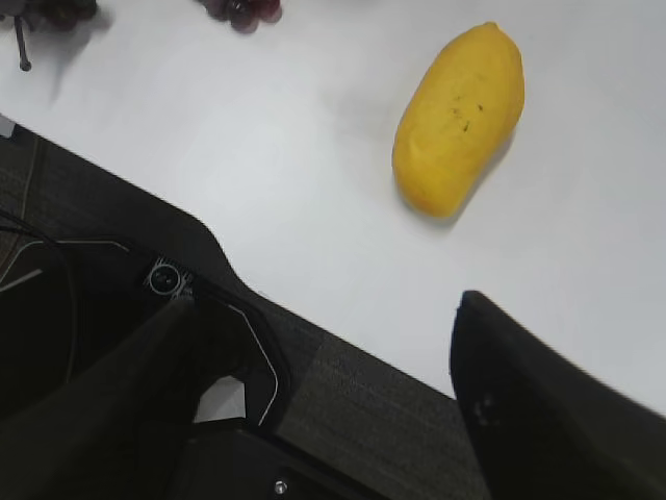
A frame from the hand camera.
depth of point column 598, row 395
I need it in inches. Point column 598, row 395 appears at a camera distance of 3.1 inches.
Out of point column 224, row 175 and point column 151, row 325, which is closer in? Looking at point column 224, row 175 and point column 151, row 325, what sits nearer the lens is point column 151, row 325.
Estimate how far point column 400, row 272 lies from point column 151, row 325 in the physical scene. I need it in inches. Measured point to point, point column 151, row 325 and point column 400, row 272 are 9.3 inches apart.
Quick check: how far is point column 396, row 264 from point column 67, row 475 in inches? Point column 396, row 264 and point column 67, row 475 sit about 10.7 inches from each other.
Which of point column 245, row 361 or point column 67, row 475 is the shorter distance from the camera? Out of point column 245, row 361 and point column 67, row 475, closest to the camera is point column 67, row 475.
